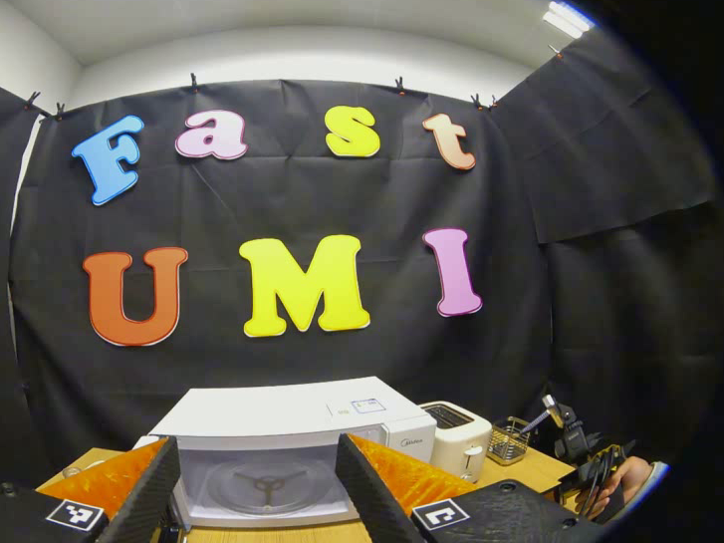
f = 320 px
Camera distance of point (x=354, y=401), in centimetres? It's 47.1 cm away.
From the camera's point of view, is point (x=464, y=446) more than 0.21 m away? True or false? true
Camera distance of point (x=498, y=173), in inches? Somewhere near 42.3 in.
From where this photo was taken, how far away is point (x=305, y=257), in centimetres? Maybe 82.2 cm.
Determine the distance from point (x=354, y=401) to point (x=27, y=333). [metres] Approximately 0.852 m.
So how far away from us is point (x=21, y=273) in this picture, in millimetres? 477 mm or so.
